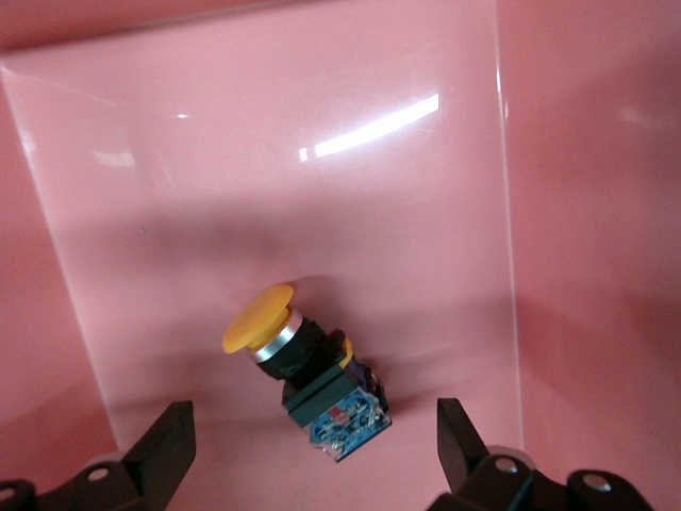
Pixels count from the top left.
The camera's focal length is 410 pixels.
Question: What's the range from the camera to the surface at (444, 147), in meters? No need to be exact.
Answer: Approx. 0.18 m

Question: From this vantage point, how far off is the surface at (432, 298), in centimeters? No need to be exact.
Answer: Approx. 20 cm

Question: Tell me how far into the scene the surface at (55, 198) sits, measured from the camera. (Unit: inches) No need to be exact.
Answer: Approx. 8 in

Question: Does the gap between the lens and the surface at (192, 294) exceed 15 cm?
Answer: Yes

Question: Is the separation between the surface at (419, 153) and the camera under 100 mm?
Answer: No

